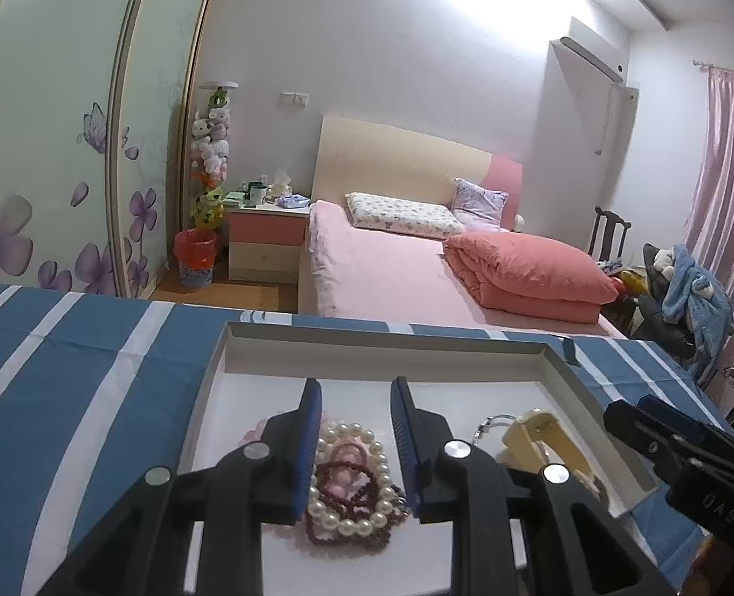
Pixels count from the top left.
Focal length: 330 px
Which has the larger distance to the camera, the spot at pixel column 545, row 131 or the spot at pixel column 247, row 253?
A) the spot at pixel column 545, row 131 B) the spot at pixel column 247, row 253
A) the spot at pixel column 545, row 131
How far does the spot at pixel column 554, row 200 sit from the spot at pixel column 545, row 131?
A) 0.58 meters B) 0.36 meters
A) 0.58 meters
I'd like the distance from the camera to the spot at pixel column 554, row 200.
A) 1.59 meters B) 2.37 meters C) 3.53 meters
B) 2.37 meters
Let me know the depth of the spot at pixel column 585, row 118.
A) 1.20 meters B) 2.06 meters
B) 2.06 meters
What's the spatial distance between the spot at pixel column 585, row 118 and the spot at pixel column 471, row 245?
A) 0.43 meters B) 0.73 meters C) 1.23 meters D) 2.09 meters
D) 2.09 meters
distance from camera to the spot at pixel column 602, row 347?
A) 0.42 meters B) 0.89 meters
A) 0.42 meters
